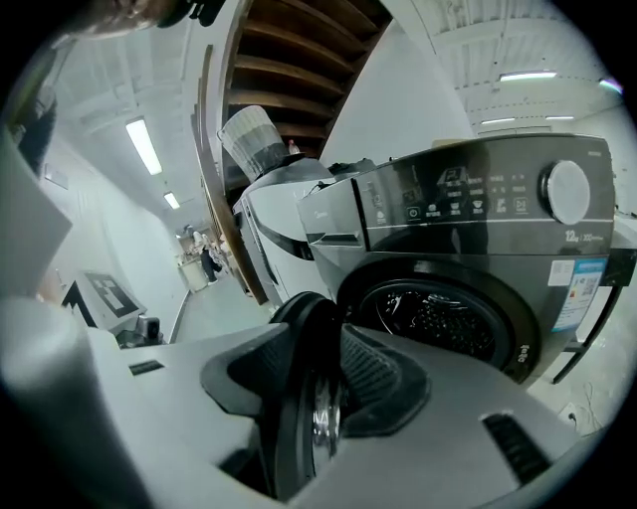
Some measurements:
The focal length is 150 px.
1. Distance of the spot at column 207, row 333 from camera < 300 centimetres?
yes
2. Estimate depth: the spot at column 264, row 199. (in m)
0.692 metres
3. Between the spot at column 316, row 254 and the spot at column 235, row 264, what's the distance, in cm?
174.4 centimetres
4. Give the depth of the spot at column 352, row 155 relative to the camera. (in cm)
152.4 centimetres
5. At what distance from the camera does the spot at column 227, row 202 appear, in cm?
145.3 centimetres
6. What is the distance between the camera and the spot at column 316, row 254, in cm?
43.2 centimetres
